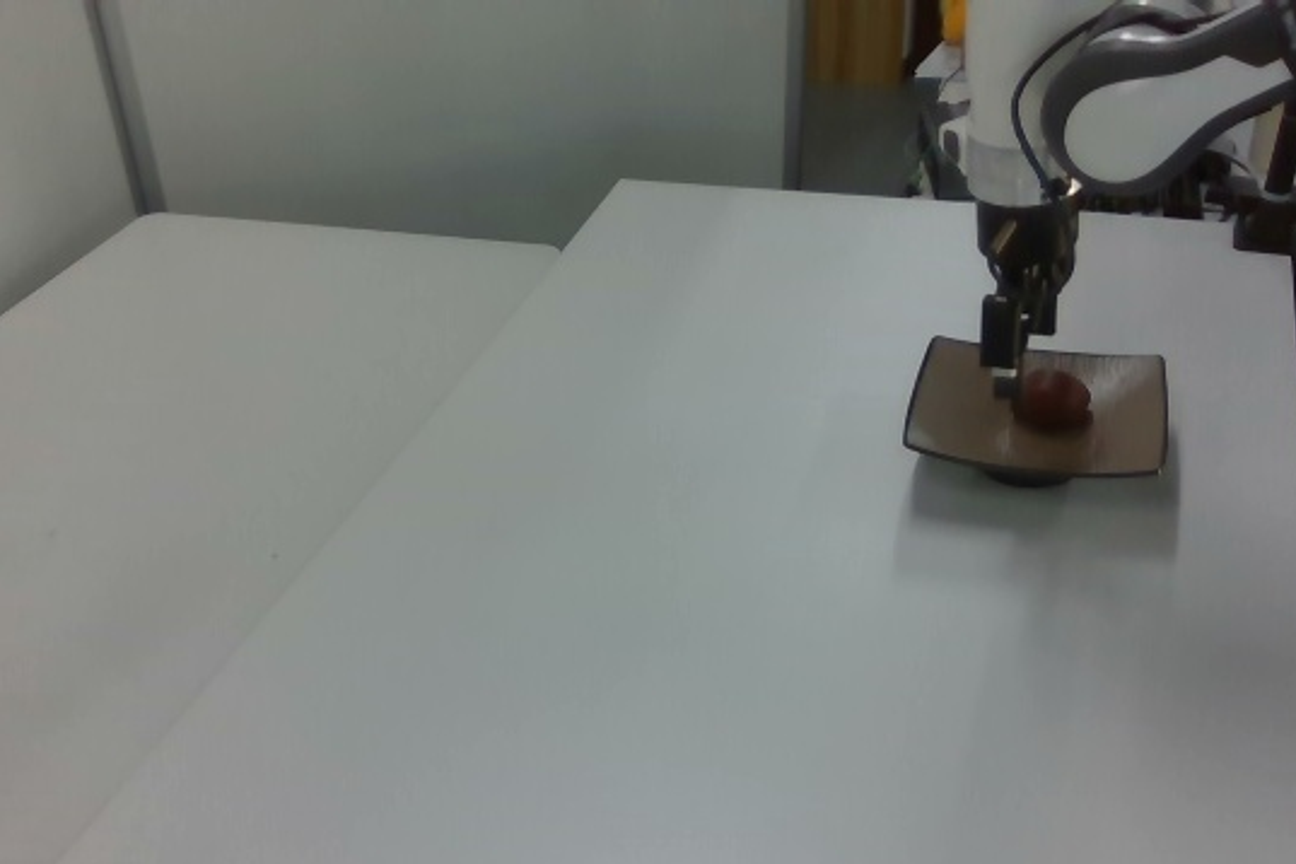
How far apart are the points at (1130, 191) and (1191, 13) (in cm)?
12.0
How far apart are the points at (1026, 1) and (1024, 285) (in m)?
0.225
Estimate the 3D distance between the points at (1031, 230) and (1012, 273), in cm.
4.0
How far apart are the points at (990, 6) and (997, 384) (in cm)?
30.5
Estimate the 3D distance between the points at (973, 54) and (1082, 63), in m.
0.111
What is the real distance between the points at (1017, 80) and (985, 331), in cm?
19.6
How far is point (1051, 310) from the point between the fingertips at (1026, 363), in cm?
5.1
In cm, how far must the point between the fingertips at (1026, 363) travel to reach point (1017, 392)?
5.1
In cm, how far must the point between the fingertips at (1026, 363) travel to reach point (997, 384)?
6.0
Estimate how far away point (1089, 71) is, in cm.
93.5
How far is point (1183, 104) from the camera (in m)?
0.913
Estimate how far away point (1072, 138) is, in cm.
95.2
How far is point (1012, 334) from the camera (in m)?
1.138
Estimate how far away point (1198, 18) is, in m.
0.963
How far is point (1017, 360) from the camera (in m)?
1.156
